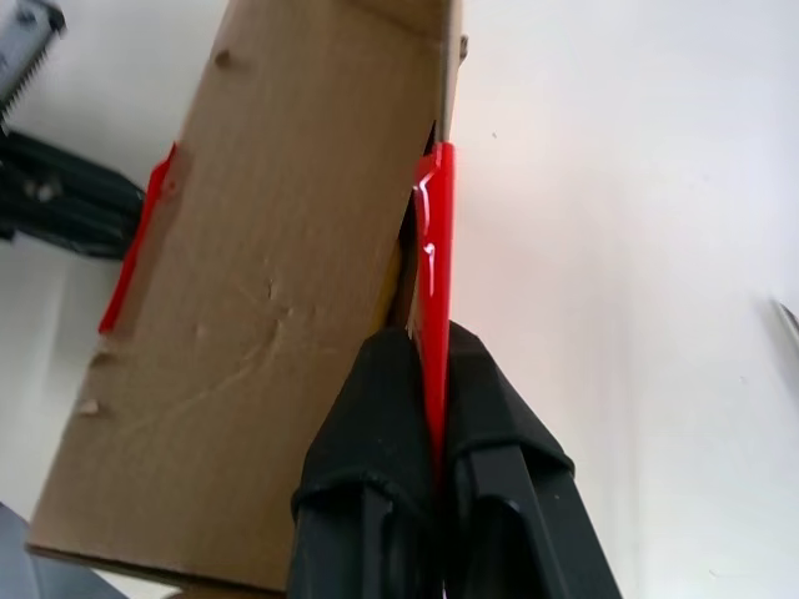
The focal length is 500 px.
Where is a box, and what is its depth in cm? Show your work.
Pixel: (215, 379)
Endpoints: (142, 244), (371, 320)
Size in the image = √((371 - 142)² + (320 - 244)²) = 241 px
Actual size ≈ 5.7 cm
Distance = focal length × actual size / size in the image = 500 × 5.7 / 241 = 11.8 cm
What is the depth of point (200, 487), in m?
0.104
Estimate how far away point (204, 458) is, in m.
0.106
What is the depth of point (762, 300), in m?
0.221
